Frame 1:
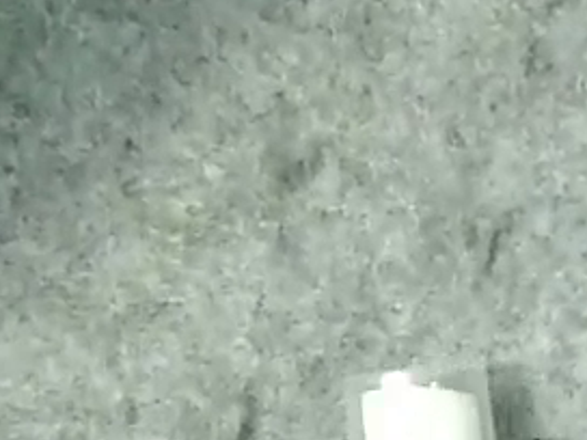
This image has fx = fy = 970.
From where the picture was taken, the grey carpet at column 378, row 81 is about 12.8 centimeters away.
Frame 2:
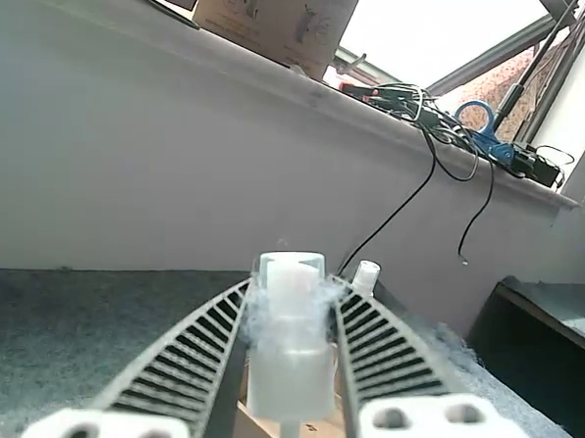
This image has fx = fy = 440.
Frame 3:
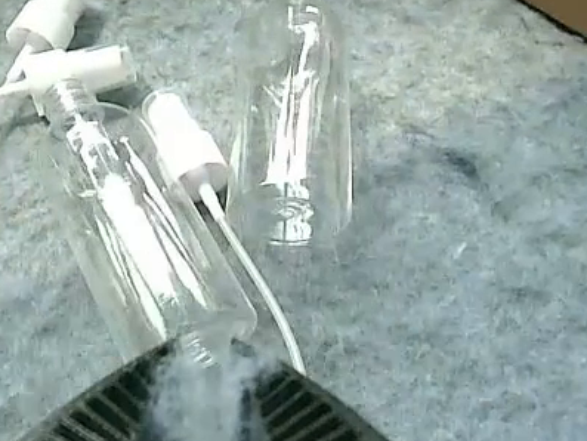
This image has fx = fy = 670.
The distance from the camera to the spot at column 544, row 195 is 26.3 centimeters.
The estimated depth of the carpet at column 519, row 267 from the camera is 24.6 centimeters.
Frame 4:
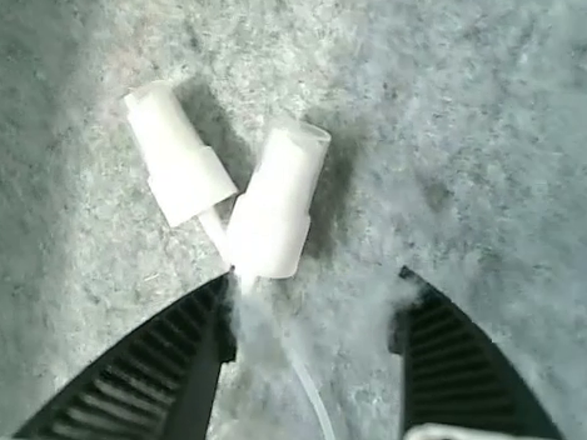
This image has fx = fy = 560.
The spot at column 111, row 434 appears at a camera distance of 8.3 centimeters.
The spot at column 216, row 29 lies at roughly 17.4 centimeters from the camera.
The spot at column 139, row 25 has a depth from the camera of 18.4 centimeters.
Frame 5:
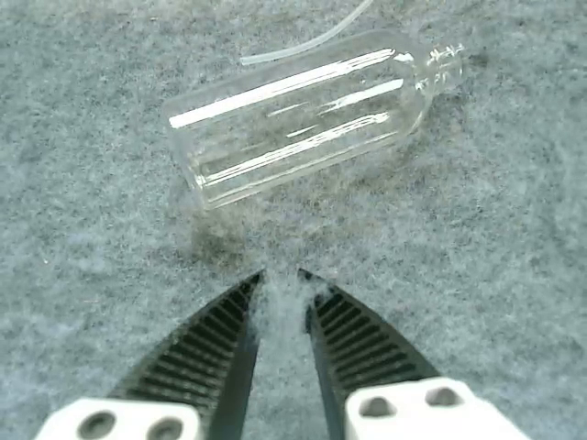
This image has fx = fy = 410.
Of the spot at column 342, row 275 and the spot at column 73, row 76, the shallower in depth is the spot at column 342, row 275.
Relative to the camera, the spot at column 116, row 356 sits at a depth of 15.1 centimeters.
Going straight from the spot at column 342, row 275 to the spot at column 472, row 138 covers 7.9 centimeters.
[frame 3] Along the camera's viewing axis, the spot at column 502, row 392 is 22.1 centimeters out.
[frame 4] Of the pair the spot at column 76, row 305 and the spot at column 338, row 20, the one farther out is the spot at column 76, row 305.
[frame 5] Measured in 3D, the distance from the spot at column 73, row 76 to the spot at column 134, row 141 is 4.7 centimeters.
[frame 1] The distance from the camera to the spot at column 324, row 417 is 12.8 centimeters.
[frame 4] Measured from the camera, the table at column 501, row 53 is 14.6 centimeters away.
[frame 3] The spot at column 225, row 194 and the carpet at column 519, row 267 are 10.8 centimeters apart.
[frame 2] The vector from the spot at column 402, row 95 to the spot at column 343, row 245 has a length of 27.4 centimeters.
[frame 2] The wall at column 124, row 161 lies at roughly 43.4 centimeters from the camera.
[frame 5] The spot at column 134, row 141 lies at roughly 17.8 centimeters from the camera.
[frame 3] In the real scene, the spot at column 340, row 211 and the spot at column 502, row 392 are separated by 7.9 centimeters, point to point.
